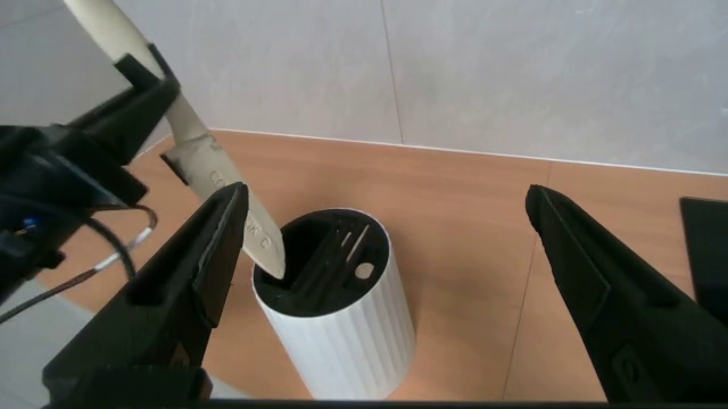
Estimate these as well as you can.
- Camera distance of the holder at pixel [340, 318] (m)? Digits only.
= 0.341
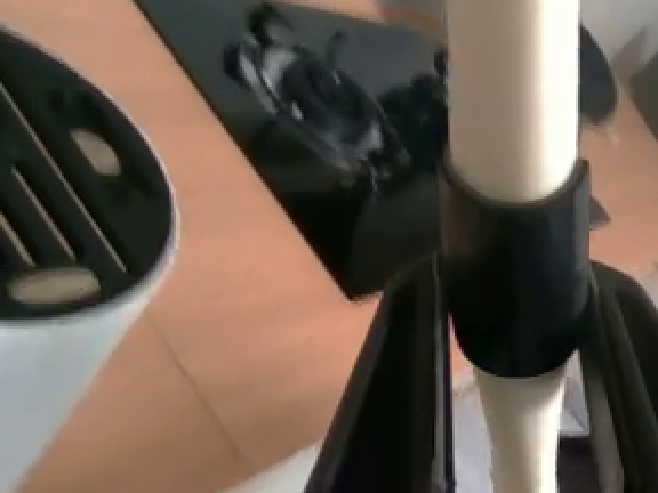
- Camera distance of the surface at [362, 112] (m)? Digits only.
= 0.831
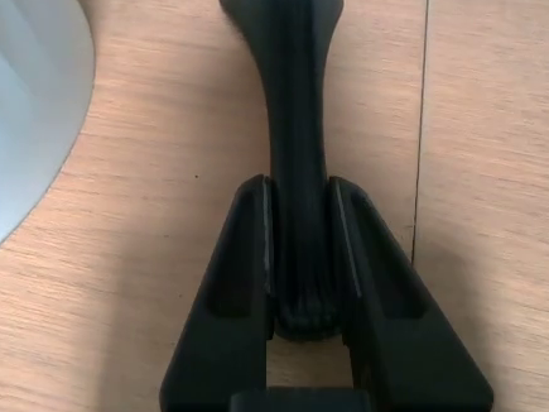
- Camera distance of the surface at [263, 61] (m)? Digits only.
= 0.148
